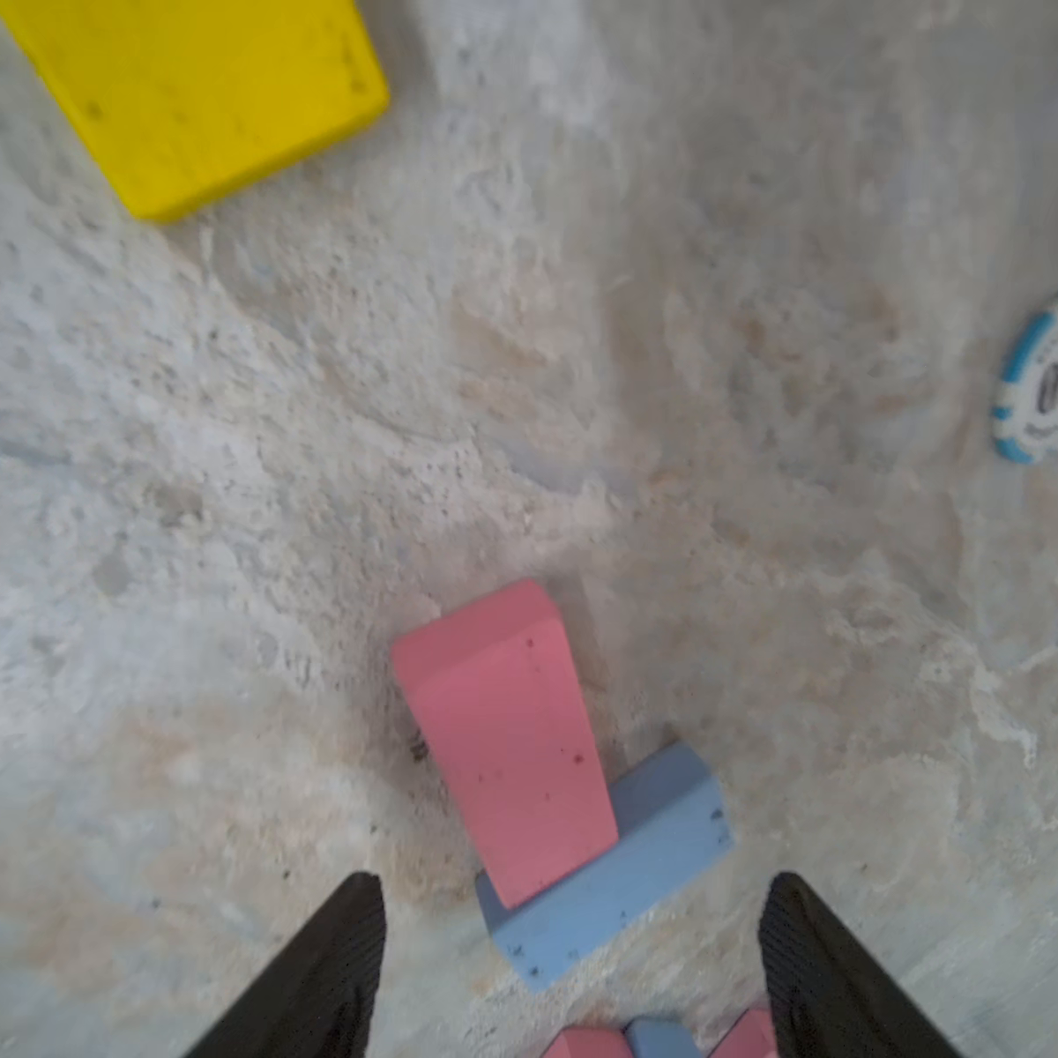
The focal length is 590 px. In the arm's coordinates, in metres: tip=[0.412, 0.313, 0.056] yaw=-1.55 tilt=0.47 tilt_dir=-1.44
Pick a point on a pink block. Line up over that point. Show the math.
Pink block: pixel (506, 732)
Going straight down, the gripper lands at: (520, 801)
Error right in the picture ≈ -0.002 m
Error up in the picture ≈ 0.016 m
Picture right, in the arm's axes = (cos(yaw), sin(yaw)) = (cos(-1.55), sin(-1.55)) = (0.021, -1.000)
Picture up, in the arm's axes = (-sin(yaw), cos(yaw)) = (1.000, 0.021)
Move = error right × picture right + error up × picture up = -0.002 × (0.021, -1.000) + 0.016 × (1.000, 0.021) = (0.016, 0.002) m
New position = tip + move = (0.412, 0.313) + (0.016, 0.002) = (0.428, 0.315) m
Length of the move = √(0.016² + 0.002²) = 0.016 m
Lined up to begin with (within 0.02 m)? 0.016 < 0.02, so yes
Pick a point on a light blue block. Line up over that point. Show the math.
Light blue block: pixel (624, 870)
Going straight down, the gripper lands at: (520, 801)
Error right in the picture ≈ 0.025 m
Error up in the picture ≈ -0.031 m
Picture right, in the arm's axes = (cos(yaw), sin(yaw)) = (cos(-1.55), sin(-1.55)) = (0.021, -1.000)
Picture up, in the arm's axes = (-sin(yaw), cos(yaw)) = (1.000, 0.021)
Move = error right × picture right + error up × picture up = 0.025 × (0.021, -1.000) + (-0.031) × (1.000, 0.021) = (-0.030, -0.026) m
New position = tip + move = (0.412, 0.313) + (-0.030, -0.026) = (0.382, 0.287) m
Length of the move = √((-0.030)² + (-0.026)²) = 0.040 m
Lined up to begin with (within 0.02 m)? 0.040 ≥ 0.02, so no
